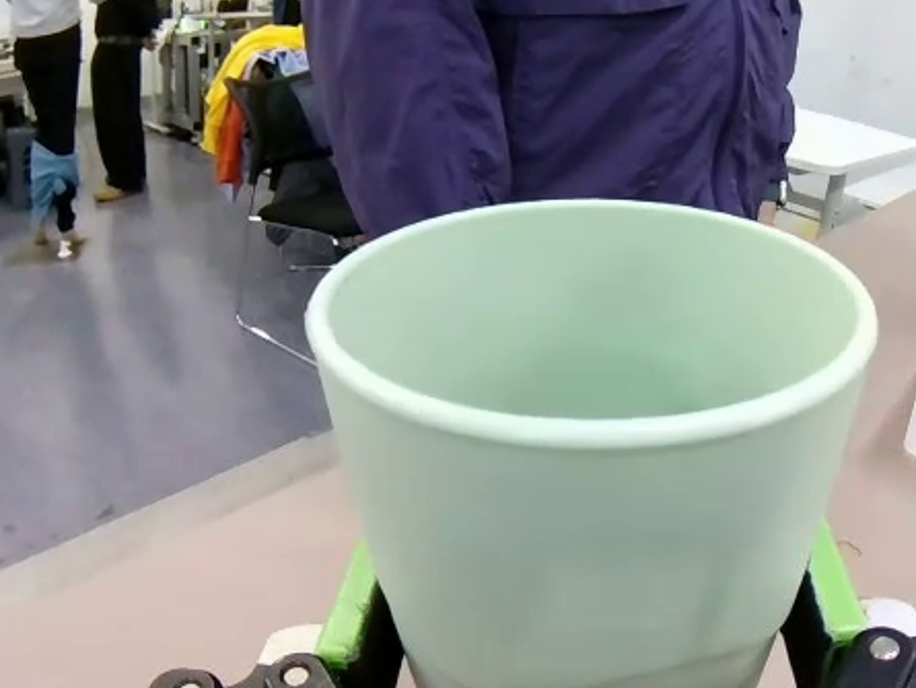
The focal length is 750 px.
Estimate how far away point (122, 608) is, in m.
0.23
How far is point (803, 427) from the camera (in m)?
0.08
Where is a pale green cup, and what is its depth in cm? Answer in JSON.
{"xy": [589, 398], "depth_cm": 15.0}
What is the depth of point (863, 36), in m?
3.03
